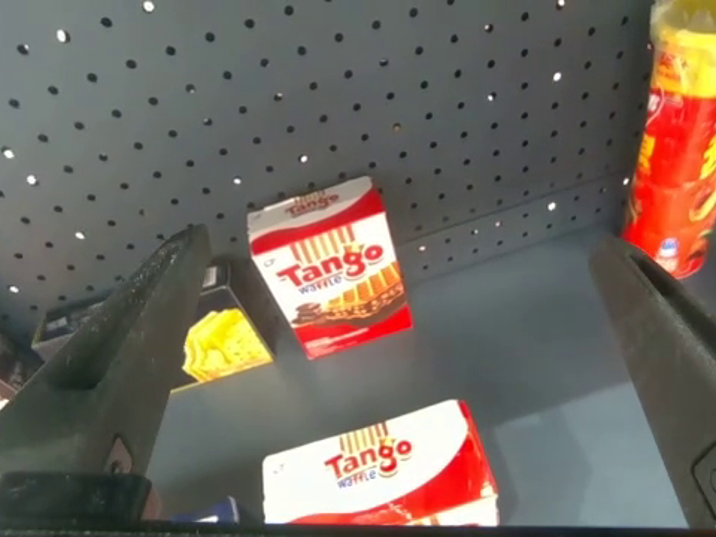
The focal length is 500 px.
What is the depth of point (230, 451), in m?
0.39
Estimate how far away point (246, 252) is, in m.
0.41
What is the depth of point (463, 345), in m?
0.41
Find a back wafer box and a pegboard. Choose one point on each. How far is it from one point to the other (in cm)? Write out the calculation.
Back wafer box: pixel (319, 236), depth ≈ 34.4 cm
Pegboard: pixel (130, 118), depth ≈ 31.3 cm
Offset in the image plane ≈ 13.8 cm
Depth offset = 34.4 − 31.3 = 3.1 cm
Total distance = √(offset in the image plane² + depth offset²) = √(13.8² + 3.1²) = 14.1 cm
